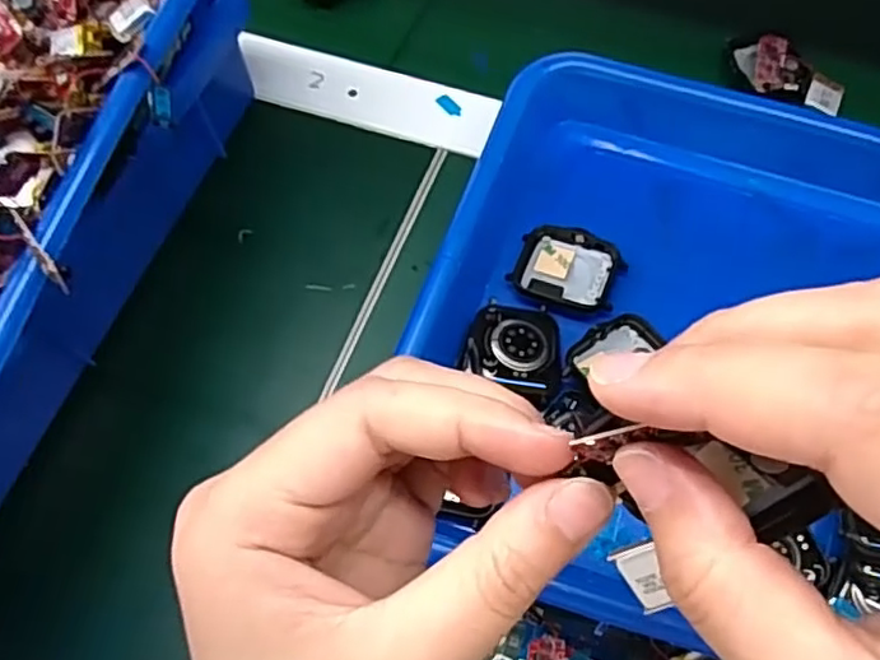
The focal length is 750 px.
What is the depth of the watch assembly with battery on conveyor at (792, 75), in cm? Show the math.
Edge pixels: (726, 58), (844, 91)
Physical size ≈ 6.5 cm
Size in the image = √((844 − 726)² + (91 − 58)²) = 123 px
Depth = focal length × physical size ÷ size in the image = 750 × 6.5 ÷ 123 = 39.6 cm
